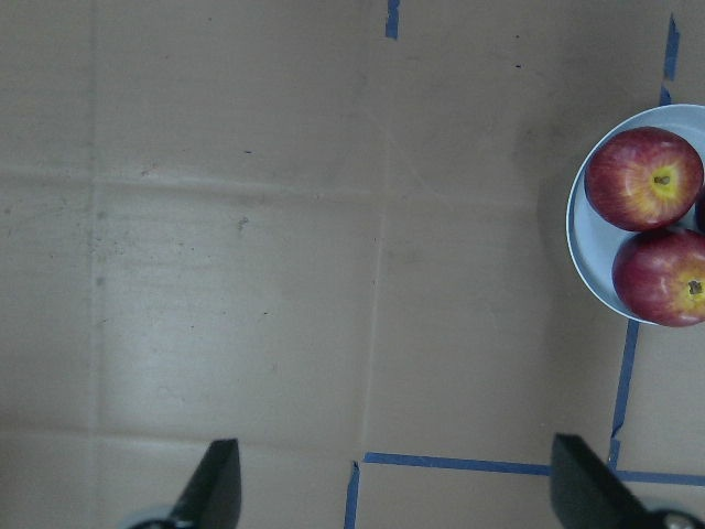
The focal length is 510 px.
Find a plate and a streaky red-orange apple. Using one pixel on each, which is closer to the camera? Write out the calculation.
Plate: pixel (596, 239), depth ~ 43.4 cm
Streaky red-orange apple: pixel (644, 175), depth ~ 36.7 cm
Depths: 36.7 < 43.4
Answer: streaky red-orange apple
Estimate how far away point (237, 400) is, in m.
0.462
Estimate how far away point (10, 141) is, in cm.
43.4
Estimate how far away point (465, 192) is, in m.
0.437
